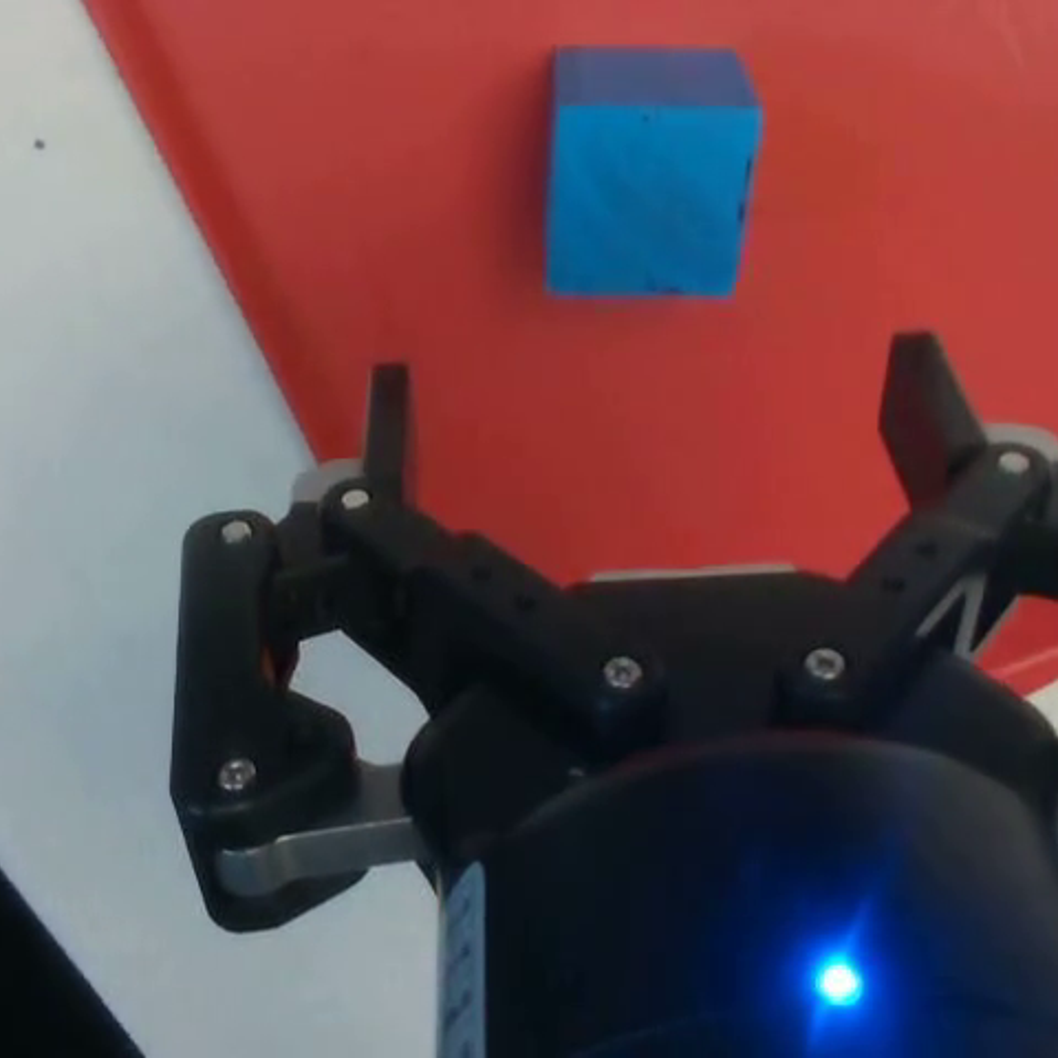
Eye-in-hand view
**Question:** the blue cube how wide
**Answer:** ~1.9 in

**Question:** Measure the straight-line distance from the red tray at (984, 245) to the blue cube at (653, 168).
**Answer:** ~4.9 in

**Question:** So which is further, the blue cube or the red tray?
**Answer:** The red tray

